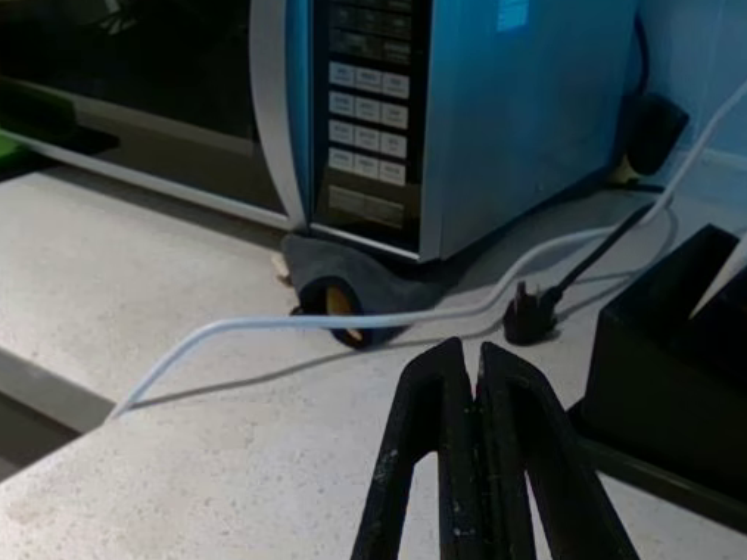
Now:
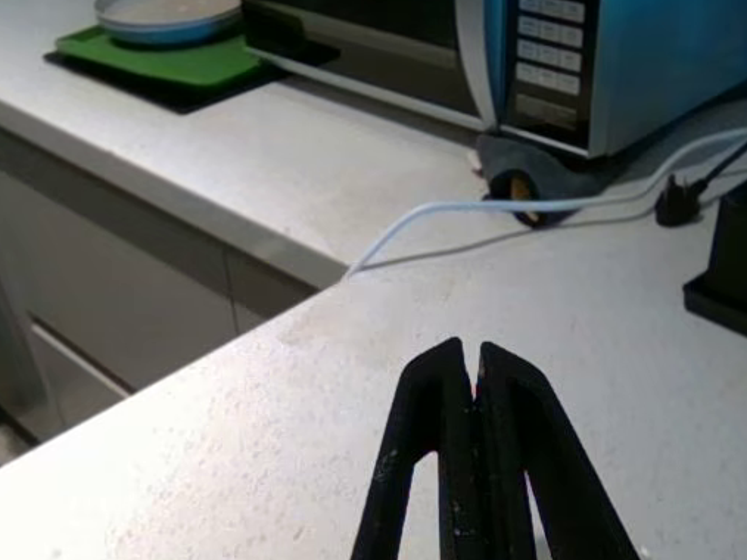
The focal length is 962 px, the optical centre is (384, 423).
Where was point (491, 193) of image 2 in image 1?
[301, 306]
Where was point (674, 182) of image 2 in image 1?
[524, 290]
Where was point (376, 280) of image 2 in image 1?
[152, 421]
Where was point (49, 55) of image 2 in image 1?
out of view
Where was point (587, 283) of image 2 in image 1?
hidden
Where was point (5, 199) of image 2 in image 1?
out of view
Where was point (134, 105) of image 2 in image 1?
out of view
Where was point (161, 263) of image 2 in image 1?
out of view
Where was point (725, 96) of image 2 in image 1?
[564, 195]
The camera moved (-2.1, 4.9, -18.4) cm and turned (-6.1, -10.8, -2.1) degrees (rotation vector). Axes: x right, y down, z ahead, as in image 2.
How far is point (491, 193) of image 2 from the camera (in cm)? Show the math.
Same point in image 1: (301, 306)
Lens distortion: small
Corrected for the turn = (301, 306) rotated by (6.1, 10.8, 2.1) degrees = (490, 200)
Parallax in y = 200 - 193 = 7 px, too small to triangulate
Estimated depth ≈ 84.0 cm
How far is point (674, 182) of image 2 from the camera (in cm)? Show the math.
Same point in image 1: (524, 290)
Lens distortion: small
Corrected for the turn = (524, 290) rotated by (6.1, 10.8, 2.1) degrees = (729, 183)
Parallax in x = 729 - 674 = 55 px
Pixels from centre = 729 - 384 = 345 px
Depth = (focal length × move right - pixels from centre × move ahead) / parallax = (962 × (-2.1) - 345 × (-18.4)) / 55 = (-2020.2 - (-6348)) / 55 = 4327.8 / 55 = 78.7 cm
